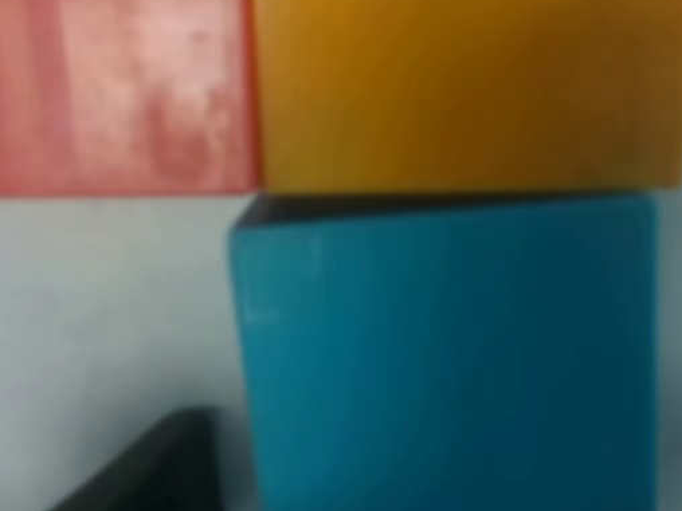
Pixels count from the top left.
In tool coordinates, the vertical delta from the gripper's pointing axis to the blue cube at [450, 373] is 2.4 cm up.
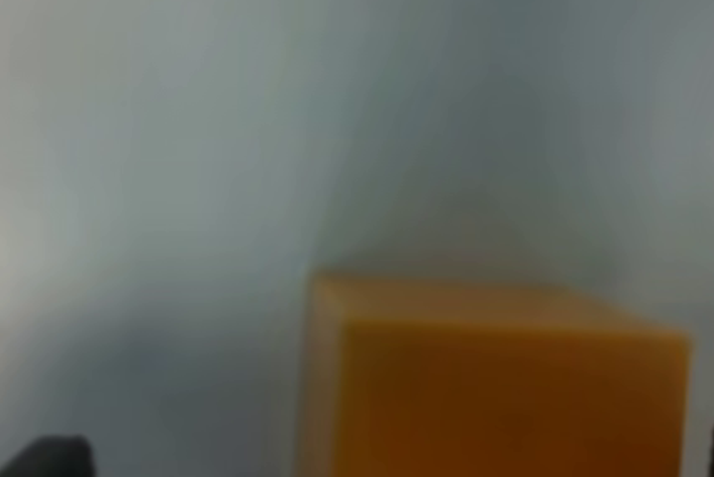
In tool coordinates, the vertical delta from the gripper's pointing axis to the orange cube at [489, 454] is 0.6 cm up.
